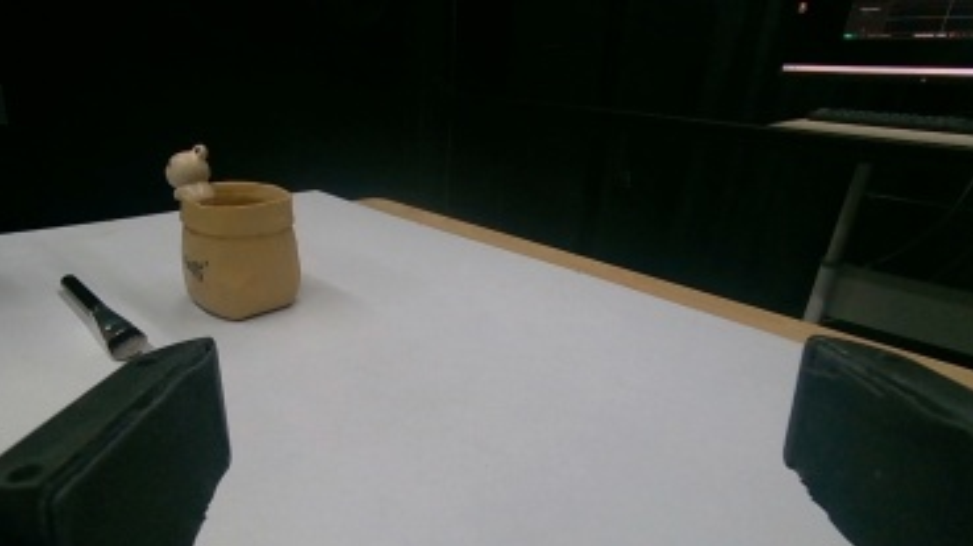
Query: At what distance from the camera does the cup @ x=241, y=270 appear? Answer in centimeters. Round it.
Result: 37 centimeters
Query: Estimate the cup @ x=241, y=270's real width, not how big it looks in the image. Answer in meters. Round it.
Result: 0.07 meters
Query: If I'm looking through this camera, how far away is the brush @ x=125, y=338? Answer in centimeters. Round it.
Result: 33 centimeters
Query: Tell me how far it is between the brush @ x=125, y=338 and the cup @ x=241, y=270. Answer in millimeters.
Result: 78 millimeters
